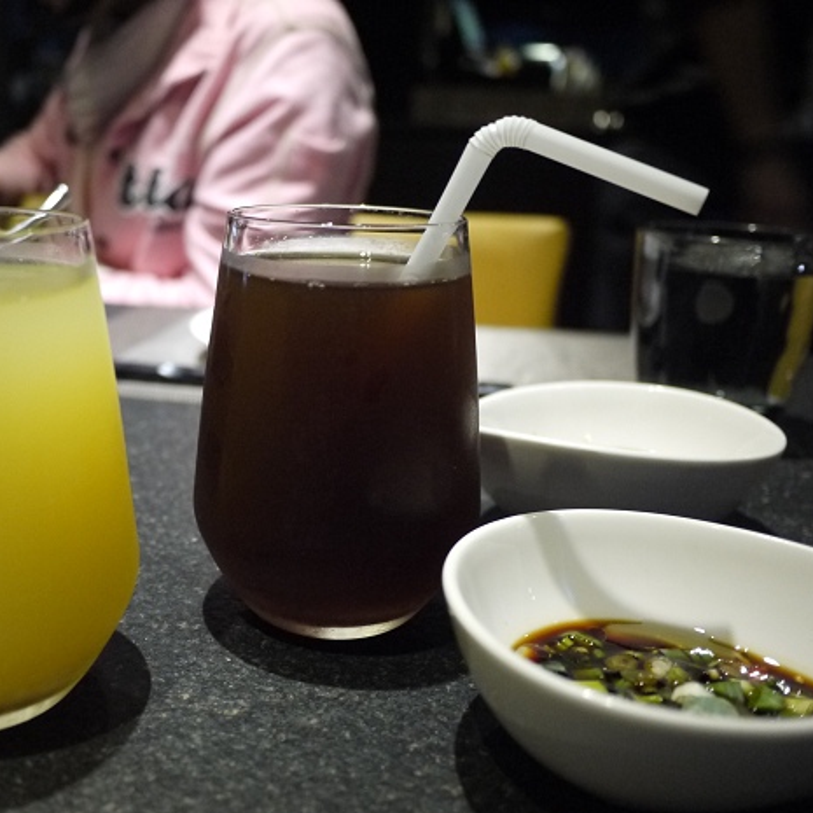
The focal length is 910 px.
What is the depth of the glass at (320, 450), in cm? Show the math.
Edges: (352, 206), (333, 642)
Actual size: about 12.2 cm
Size in the image = sqrt((352 - 333)^2 + (642 - 206)^2) = 436 px
Distance from the camera = focal length * actual size / size in the image = 910 * 12.2 / 436 = 25.5 cm
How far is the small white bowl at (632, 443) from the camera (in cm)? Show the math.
Edges: (480, 441), (783, 453)
Actual size: about 11.3 cm
Size in the image = sqrt((783 - 480)^2 + (453 - 441)^2) = 303 px
Distance from the camera = focal length * actual size / size in the image = 910 * 11.3 / 303 = 33.9 cm
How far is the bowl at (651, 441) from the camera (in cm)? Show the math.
Edges: (479, 441), (783, 453)
Actual size: about 11.3 cm
Size in the image = sqrt((783 - 479)^2 + (453 - 441)^2) = 304 px
Distance from the camera = focal length * actual size / size in the image = 910 * 11.3 / 304 = 33.8 cm
